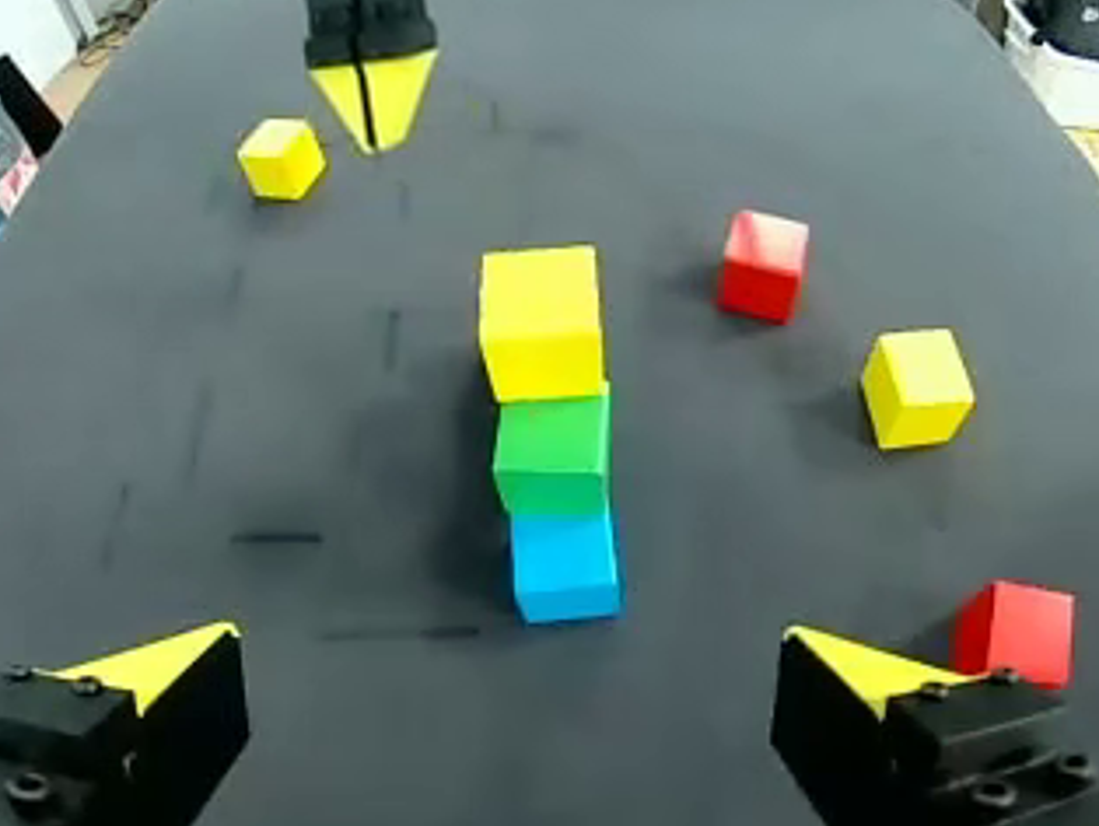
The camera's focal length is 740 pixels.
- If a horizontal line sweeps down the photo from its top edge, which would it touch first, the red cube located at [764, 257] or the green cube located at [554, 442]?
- The red cube
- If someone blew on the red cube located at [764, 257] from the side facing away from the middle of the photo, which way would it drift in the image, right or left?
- Left
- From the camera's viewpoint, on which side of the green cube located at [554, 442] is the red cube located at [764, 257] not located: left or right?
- Left
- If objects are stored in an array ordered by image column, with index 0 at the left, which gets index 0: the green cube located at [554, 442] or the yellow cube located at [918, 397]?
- The green cube
